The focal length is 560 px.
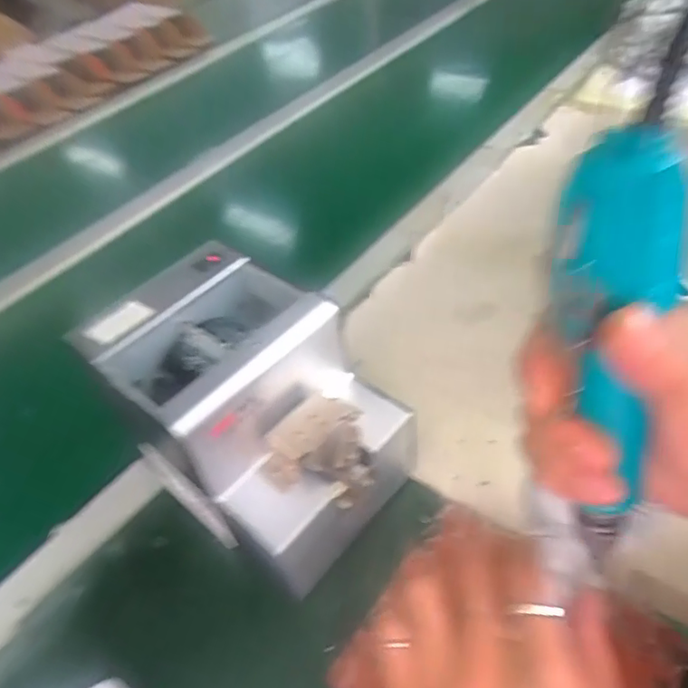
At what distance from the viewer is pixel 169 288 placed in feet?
1.179

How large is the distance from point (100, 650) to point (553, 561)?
0.283 metres

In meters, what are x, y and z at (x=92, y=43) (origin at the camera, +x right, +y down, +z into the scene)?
(-0.485, -0.581, 1.081)

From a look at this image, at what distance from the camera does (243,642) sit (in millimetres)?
372

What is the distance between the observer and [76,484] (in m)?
0.625

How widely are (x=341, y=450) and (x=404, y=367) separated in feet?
0.528

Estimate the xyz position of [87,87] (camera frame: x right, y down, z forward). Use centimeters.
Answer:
(-48.3, -48.3, 105.4)

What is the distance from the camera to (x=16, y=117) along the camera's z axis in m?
0.969

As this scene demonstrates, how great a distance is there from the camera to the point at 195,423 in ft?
0.967

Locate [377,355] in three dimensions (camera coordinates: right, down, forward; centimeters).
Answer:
(2.9, 1.0, 49.6)

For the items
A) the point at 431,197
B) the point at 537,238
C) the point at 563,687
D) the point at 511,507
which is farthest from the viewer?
the point at 431,197

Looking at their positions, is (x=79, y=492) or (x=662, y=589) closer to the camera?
(x=662, y=589)

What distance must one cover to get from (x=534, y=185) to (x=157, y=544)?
537 millimetres

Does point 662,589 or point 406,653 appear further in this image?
point 662,589

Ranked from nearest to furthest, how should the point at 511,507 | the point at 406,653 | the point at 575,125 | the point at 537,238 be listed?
the point at 406,653 < the point at 511,507 < the point at 537,238 < the point at 575,125

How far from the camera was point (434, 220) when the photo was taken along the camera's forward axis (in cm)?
63.0

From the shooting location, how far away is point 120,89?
109.9 cm

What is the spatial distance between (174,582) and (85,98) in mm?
973

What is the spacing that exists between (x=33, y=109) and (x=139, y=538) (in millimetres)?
882

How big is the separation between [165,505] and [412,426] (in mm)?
195

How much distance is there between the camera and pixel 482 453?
0.420 metres

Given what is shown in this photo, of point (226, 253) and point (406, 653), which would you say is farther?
point (226, 253)

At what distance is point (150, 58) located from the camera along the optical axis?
110.8cm
